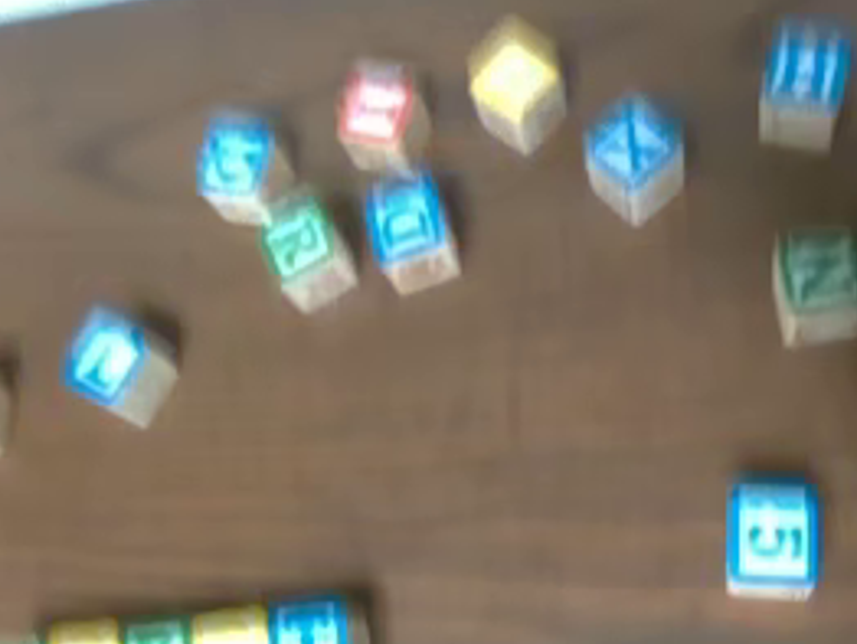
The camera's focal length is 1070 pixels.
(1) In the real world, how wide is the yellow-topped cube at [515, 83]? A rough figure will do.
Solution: About 48 millimeters, judging by the image.
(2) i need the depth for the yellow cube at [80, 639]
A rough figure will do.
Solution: Somewhere near 412 millimeters.
